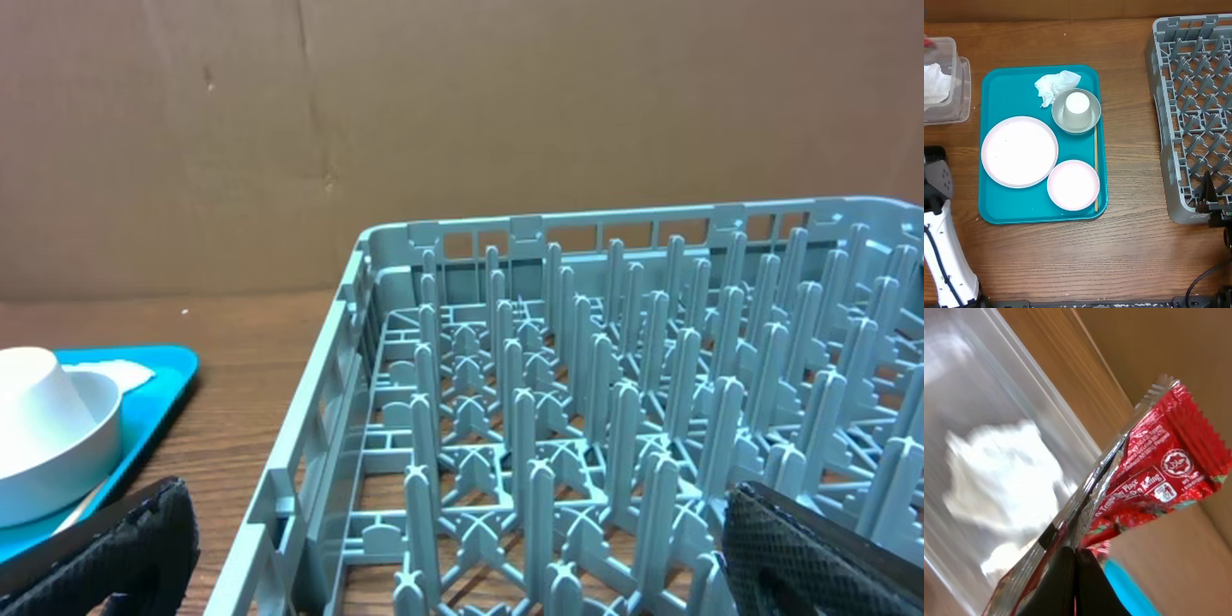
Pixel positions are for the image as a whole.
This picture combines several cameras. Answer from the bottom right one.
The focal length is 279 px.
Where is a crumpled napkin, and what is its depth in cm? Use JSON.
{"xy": [1002, 482], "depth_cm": 35.8}
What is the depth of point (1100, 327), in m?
0.407
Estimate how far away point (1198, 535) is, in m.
0.432
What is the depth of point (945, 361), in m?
0.360
